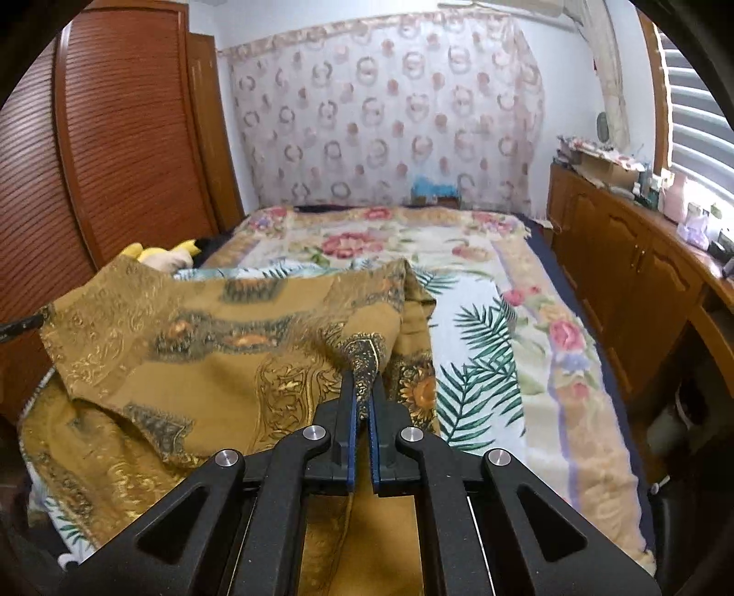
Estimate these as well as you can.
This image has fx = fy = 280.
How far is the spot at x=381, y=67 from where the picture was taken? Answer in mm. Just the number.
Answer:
1421
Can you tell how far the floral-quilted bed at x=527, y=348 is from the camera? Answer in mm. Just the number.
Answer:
577
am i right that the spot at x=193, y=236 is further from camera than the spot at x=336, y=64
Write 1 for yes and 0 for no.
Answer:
0
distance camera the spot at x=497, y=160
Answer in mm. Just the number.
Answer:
1601
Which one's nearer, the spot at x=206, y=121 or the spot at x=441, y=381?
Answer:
spot at x=441, y=381
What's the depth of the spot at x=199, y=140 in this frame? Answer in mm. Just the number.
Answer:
1071
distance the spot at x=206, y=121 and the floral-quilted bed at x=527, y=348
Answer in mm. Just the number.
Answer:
1715
